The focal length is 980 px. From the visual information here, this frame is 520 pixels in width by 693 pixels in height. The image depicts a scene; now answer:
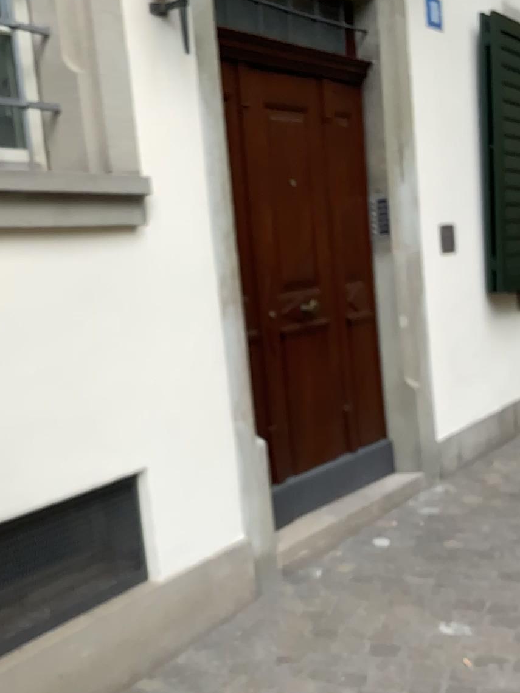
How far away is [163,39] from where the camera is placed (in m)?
3.29

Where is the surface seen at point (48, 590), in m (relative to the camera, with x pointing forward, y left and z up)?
(2.80, 0.61, -0.71)

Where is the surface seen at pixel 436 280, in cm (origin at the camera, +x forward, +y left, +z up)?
(498, -88, 33)

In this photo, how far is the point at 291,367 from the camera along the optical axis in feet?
14.0

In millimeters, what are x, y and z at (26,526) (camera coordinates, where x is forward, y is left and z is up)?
(2671, 645, -499)

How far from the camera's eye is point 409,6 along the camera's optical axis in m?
4.69

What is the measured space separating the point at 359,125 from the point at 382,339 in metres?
1.03

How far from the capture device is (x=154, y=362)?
3.16 m

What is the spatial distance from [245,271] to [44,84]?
1.36 meters

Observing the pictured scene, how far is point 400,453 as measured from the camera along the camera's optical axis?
4.85m

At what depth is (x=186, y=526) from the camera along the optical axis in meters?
3.30

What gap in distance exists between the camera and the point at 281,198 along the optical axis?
427 centimetres

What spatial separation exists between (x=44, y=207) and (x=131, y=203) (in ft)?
1.29

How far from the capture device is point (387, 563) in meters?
3.78

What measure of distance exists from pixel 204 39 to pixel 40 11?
661 mm

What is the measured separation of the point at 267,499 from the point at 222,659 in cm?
110

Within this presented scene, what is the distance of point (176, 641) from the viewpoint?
10.3 feet
